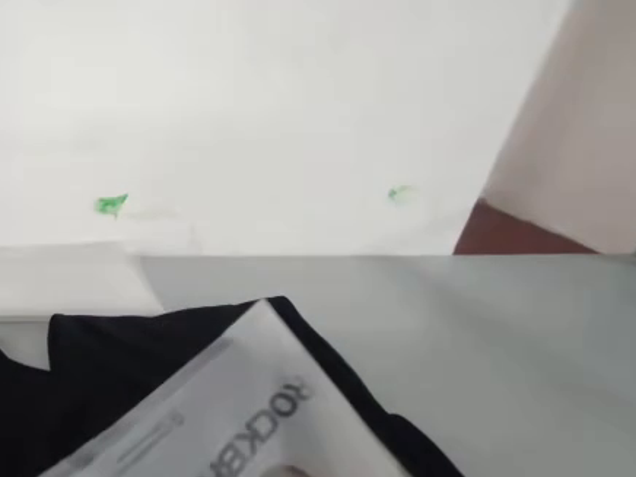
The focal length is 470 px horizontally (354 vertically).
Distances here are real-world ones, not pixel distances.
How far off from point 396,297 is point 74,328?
390 millimetres

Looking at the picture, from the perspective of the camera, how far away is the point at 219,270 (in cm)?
59.0

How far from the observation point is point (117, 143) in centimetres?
46.8

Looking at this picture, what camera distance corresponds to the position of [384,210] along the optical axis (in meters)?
0.669

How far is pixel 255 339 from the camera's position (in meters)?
0.294

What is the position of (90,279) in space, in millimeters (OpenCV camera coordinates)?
(-226, 68, 474)

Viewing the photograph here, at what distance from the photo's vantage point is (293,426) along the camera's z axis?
264 millimetres

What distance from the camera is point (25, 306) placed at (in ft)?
1.297

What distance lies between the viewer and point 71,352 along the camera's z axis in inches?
14.37

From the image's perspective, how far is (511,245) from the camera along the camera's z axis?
2623mm

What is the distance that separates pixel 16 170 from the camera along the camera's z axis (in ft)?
1.422

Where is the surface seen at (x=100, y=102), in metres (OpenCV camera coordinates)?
(-0.205, -0.180, 0.430)

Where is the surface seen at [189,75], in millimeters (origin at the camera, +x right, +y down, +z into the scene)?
(-113, -216, 450)
